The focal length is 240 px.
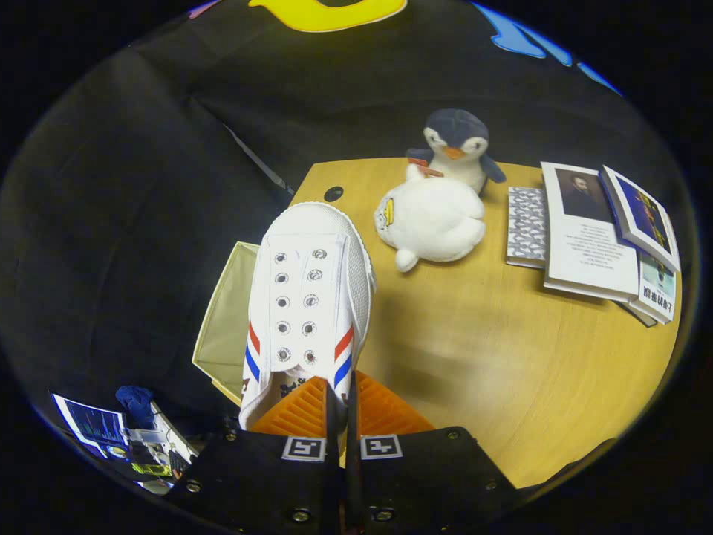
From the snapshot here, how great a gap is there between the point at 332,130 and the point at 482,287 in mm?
630

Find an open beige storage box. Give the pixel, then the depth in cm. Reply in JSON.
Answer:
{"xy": [227, 315], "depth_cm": 41.0}

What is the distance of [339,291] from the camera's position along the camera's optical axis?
13.7cm

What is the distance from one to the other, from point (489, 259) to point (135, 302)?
3.559 feet

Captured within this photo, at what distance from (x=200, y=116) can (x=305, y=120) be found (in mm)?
458

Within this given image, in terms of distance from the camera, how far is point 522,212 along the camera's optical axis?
367 millimetres

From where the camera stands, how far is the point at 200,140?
664 millimetres

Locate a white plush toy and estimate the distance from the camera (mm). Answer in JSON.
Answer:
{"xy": [430, 219], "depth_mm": 356}

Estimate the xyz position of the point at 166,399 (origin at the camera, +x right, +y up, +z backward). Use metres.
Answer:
(-0.888, -0.708, -0.714)

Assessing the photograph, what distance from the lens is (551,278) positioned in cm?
26.0

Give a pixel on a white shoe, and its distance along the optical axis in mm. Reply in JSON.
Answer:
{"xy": [309, 297], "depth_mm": 137}

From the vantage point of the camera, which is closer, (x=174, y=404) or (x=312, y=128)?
(x=312, y=128)

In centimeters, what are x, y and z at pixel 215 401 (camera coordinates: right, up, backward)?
(-72.8, -79.7, -92.4)

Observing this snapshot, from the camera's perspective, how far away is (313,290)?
138 millimetres

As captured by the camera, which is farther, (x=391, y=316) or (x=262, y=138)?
(x=262, y=138)

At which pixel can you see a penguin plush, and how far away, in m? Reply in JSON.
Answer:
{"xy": [457, 145], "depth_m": 0.306}

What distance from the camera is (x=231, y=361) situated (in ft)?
1.341

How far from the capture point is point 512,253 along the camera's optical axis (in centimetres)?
34.3

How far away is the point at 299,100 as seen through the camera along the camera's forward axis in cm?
52.8

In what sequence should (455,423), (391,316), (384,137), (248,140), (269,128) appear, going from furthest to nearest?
(248,140) > (269,128) > (384,137) > (391,316) > (455,423)

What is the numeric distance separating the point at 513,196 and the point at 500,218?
0.203 feet
